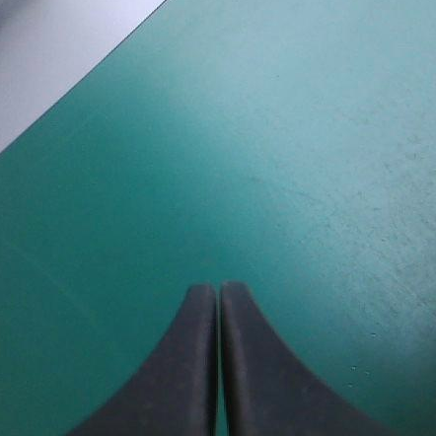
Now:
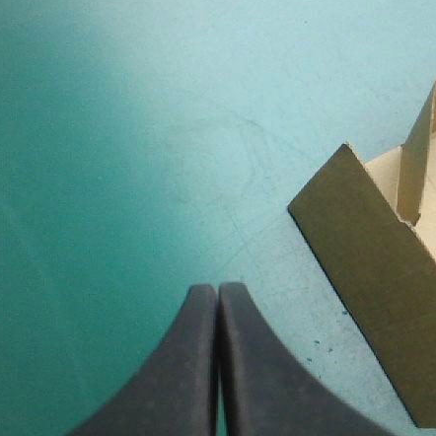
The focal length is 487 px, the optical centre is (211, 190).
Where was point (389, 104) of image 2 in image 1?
[368, 123]
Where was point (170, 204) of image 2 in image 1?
[199, 264]
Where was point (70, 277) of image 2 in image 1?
[135, 345]
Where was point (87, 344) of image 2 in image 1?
hidden
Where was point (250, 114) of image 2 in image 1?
[248, 168]
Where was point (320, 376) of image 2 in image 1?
[361, 392]
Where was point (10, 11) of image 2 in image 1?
[48, 138]
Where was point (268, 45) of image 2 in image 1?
[250, 102]
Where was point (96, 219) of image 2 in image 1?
[144, 291]
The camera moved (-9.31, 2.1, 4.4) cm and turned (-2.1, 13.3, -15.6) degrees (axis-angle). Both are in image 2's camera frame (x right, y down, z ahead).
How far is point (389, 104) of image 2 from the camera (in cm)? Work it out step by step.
Match in image 1: (368, 123)
Lens distortion: small
Without the rotation = (368, 123) rotated by (2.1, -13.3, 15.6) degrees = (265, 136)
Shift in x = 265 - 389 = -124 px
Pixels from centre = 265 - 211 = 54 px
Depth = (focal length * move right - pixels from centre * move ahead) / shift = (487 * (-9.31) - 54 * 4.4) / (-124) = (-4533.97 - 237.6) / (-124) = -4771.57 / (-124) = 38.5 cm
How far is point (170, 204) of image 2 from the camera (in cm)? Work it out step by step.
Match in image 1: (199, 264)
Lens distortion: small
Without the rotation = (199, 264) rotated by (2.1, -13.3, 15.6) degrees = (67, 227)
Shift in x = 67 - 170 = -103 px
Pixels from centre = 67 - 211 = -144 px
Depth = (focal length * move right - pixels from centre * move ahead) / shift = (487 * (-9.31) - (-144) * 4.4) / (-103) = (-4533.97 - (-633.6)) / (-103) = -3900.37 / (-103) = 37.9 cm
